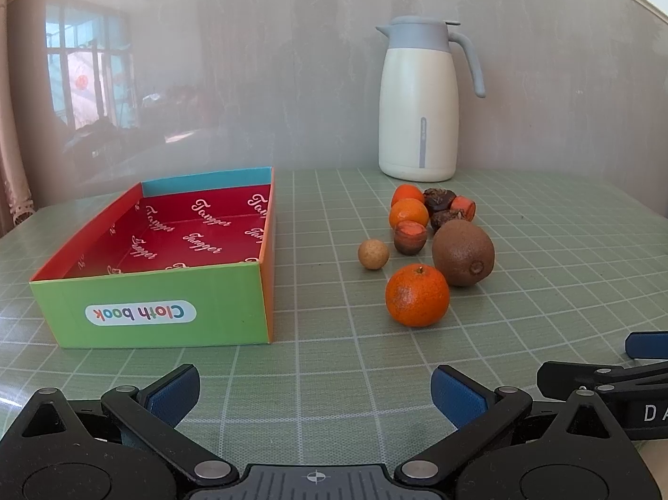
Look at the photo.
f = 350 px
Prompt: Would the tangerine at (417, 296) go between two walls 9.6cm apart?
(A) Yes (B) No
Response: (A)

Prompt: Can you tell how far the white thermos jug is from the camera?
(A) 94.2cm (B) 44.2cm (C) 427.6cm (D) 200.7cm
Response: (B)

